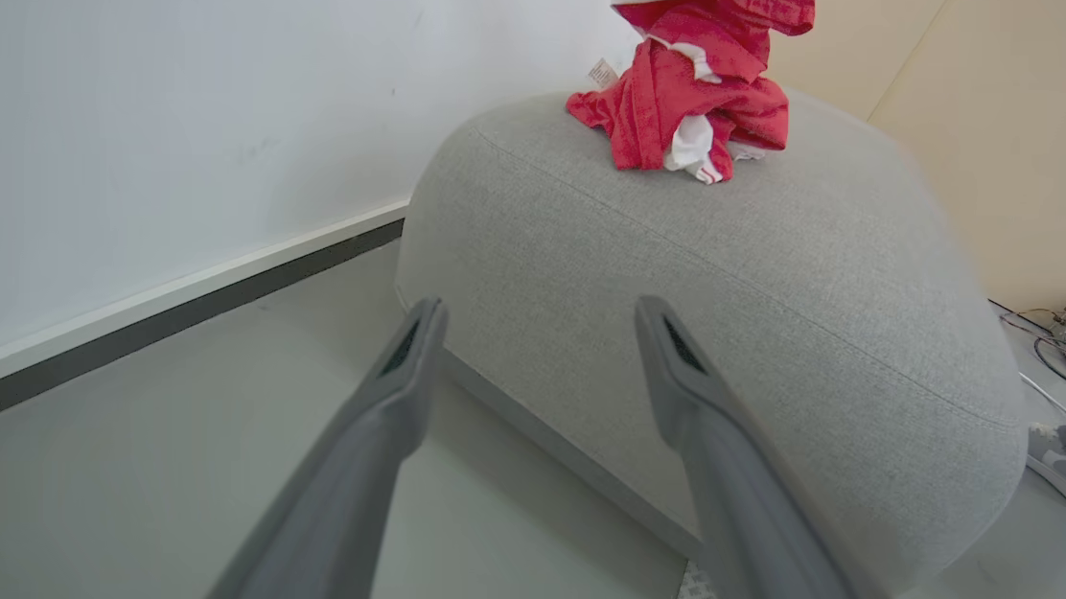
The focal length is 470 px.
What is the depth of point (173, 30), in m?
0.382
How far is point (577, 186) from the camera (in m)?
0.388
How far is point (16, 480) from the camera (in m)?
0.372
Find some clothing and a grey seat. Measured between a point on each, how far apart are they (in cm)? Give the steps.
Clothing: at (682, 115), depth ≈ 37.2 cm
Grey seat: at (730, 272), depth ≈ 34.7 cm
Difference in the image plane ≈ 12.9 cm
Depth difference = 37.2 − 34.7 = 2.5 cm
Total distance = √(difference in the image plane² + depth difference²) = √(12.9² + 2.5²) = 13.1 cm
